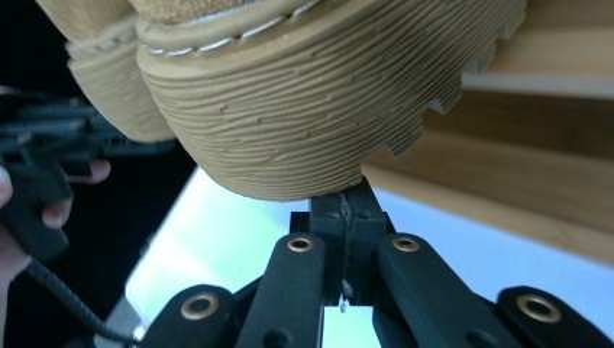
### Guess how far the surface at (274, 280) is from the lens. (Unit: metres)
0.061

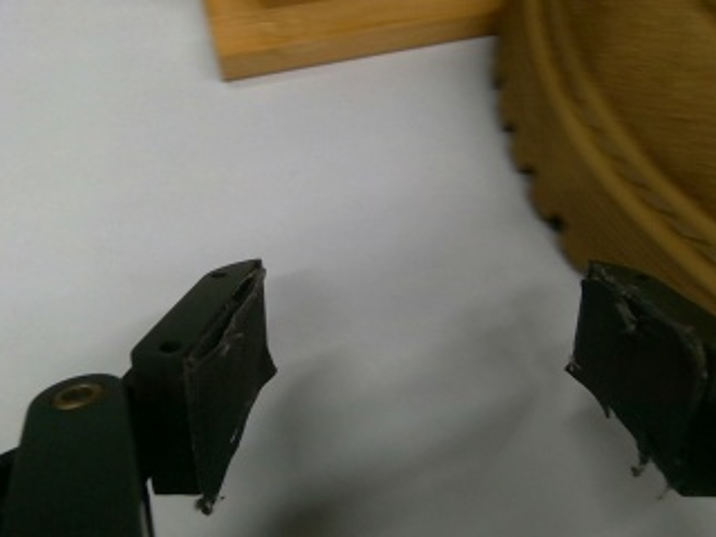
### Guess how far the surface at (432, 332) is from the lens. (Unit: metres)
0.124

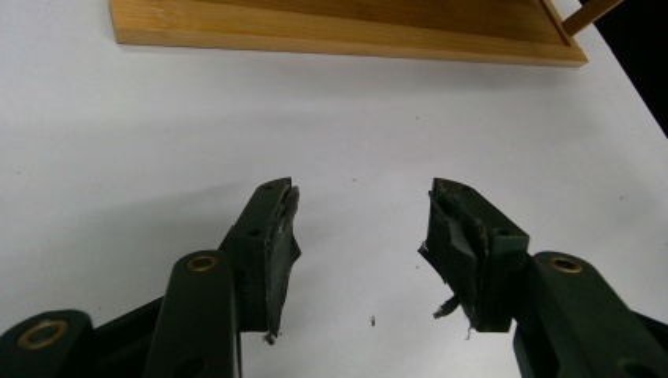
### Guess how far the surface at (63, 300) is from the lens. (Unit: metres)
0.114

